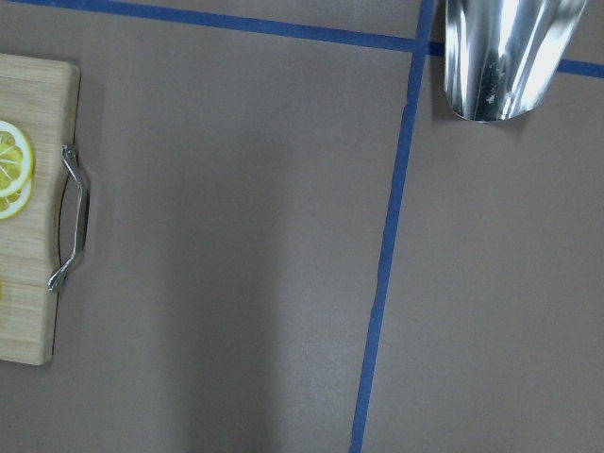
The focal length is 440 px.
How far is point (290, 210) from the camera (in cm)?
34.4
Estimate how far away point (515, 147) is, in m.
0.333
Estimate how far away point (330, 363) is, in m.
0.351
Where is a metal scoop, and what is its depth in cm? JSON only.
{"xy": [504, 44], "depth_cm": 30.3}
